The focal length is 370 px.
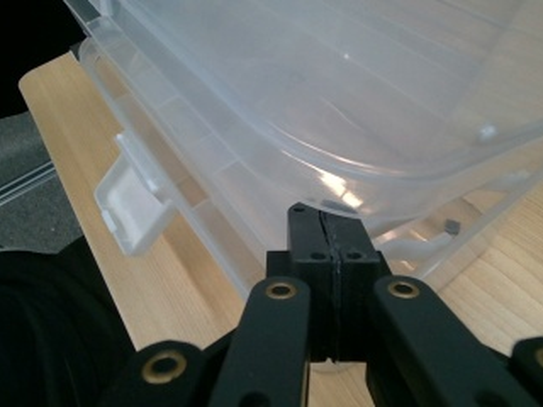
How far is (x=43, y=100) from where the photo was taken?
0.46 meters

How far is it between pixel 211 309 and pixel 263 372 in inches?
9.05

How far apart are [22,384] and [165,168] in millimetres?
183

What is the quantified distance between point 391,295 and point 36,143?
1.62 m

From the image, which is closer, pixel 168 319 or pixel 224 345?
pixel 224 345

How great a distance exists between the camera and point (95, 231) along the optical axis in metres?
0.33

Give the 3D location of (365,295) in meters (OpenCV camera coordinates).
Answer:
(0.020, 0.020, 0.078)

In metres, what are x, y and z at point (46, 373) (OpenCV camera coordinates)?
(-0.161, 0.122, 0.270)

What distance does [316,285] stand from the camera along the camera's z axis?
0.08 m

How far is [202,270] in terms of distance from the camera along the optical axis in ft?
0.95

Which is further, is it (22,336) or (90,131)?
(90,131)

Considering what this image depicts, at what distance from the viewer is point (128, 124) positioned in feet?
0.82

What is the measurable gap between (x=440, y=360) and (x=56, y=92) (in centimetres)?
53.0

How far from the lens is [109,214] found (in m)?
0.25

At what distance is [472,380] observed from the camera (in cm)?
4.6

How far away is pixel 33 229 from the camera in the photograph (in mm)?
1179

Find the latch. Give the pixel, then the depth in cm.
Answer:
(128, 207), 24.9 cm
